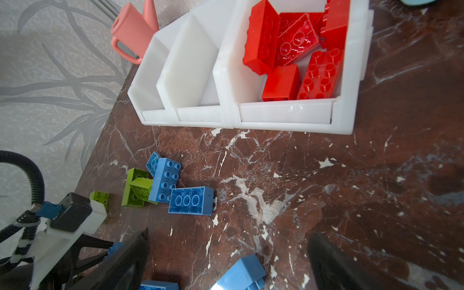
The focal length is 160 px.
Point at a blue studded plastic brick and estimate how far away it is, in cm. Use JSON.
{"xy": [168, 167], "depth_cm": 26.3}
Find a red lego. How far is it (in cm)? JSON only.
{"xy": [264, 19], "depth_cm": 17.5}
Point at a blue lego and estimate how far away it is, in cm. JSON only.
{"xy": [191, 199], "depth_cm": 21.7}
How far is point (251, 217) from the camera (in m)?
0.18
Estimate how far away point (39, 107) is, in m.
0.53
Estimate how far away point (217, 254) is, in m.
0.19
